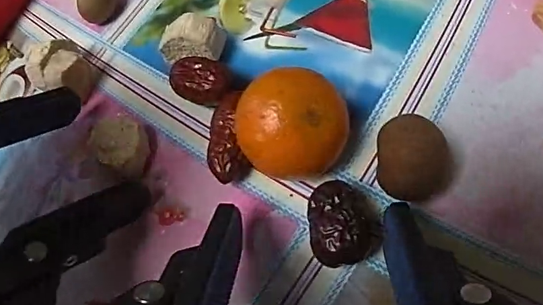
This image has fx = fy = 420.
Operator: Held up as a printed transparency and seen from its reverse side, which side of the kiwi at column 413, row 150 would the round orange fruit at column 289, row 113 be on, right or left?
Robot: right
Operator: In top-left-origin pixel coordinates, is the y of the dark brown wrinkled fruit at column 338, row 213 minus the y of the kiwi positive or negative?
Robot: positive
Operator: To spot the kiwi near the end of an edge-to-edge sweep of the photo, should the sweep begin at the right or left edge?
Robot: left
